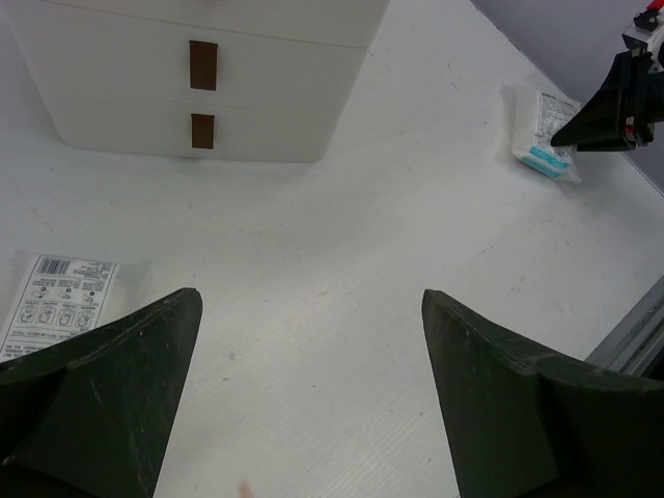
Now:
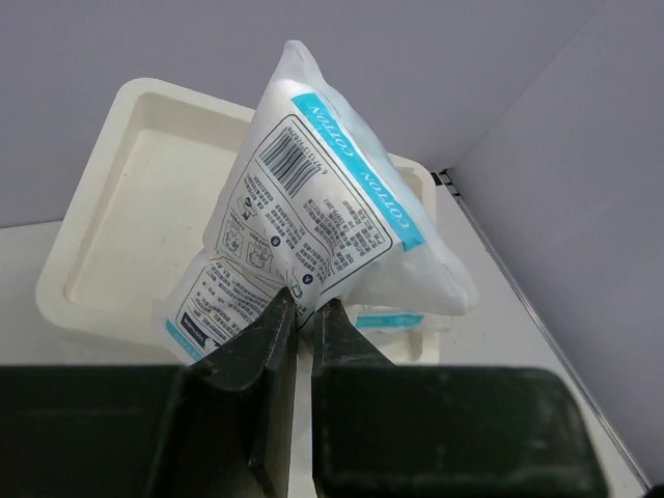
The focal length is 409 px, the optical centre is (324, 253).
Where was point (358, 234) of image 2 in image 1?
moved
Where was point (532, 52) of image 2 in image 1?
out of view
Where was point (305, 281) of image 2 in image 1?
moved
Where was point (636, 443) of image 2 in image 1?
[656, 168]
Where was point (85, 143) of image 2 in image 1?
out of view
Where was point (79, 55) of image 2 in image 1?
out of view
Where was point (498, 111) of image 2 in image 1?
out of view
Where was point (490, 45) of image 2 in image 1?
out of view
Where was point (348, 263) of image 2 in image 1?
moved
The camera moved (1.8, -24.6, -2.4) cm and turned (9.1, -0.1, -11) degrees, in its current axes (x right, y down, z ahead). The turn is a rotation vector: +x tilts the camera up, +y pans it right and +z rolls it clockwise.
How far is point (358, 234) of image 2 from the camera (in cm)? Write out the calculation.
Same point in image 1: it moved, so can't triangulate
Depth ≈ 12.3 cm
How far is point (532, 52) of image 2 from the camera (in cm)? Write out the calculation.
Same point in image 1: out of view, so can't triangulate
Depth ≈ 63.6 cm
